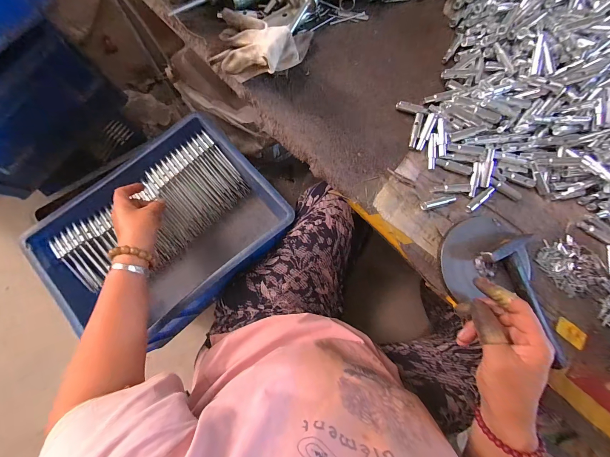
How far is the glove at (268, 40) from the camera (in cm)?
31.7
